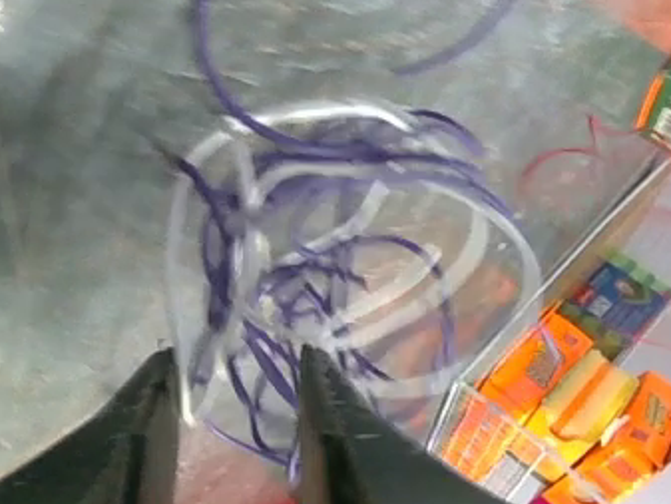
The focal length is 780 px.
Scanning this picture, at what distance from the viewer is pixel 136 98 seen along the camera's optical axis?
5.16 inches

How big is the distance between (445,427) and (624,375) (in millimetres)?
148

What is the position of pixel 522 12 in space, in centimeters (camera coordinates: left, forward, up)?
(-5.6, 24.5, 7.3)

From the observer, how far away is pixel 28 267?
0.136 meters

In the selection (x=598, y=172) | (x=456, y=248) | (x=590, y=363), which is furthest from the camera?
(x=590, y=363)

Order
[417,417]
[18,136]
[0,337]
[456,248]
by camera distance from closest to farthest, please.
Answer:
[18,136] → [0,337] → [456,248] → [417,417]

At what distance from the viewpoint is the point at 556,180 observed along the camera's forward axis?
0.434 m

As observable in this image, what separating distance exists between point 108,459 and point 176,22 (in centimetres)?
7.4

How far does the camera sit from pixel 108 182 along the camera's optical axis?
0.139 meters

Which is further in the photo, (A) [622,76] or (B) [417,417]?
(B) [417,417]

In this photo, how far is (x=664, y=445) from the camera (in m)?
0.633

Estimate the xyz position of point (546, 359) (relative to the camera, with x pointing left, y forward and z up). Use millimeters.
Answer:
(-167, 644, -86)

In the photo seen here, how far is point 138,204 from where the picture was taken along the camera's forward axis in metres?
0.150

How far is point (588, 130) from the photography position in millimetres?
420

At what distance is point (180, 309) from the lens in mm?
193

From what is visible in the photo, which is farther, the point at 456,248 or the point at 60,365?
the point at 456,248

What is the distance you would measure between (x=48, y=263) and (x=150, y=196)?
0.024m

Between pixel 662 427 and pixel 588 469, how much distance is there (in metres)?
0.066

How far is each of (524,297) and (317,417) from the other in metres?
0.516

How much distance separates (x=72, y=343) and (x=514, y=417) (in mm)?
506

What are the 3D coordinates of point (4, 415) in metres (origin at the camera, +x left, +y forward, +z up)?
(0.070, 0.159, -0.035)

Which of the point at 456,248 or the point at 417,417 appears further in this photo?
the point at 417,417

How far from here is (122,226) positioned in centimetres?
15.1
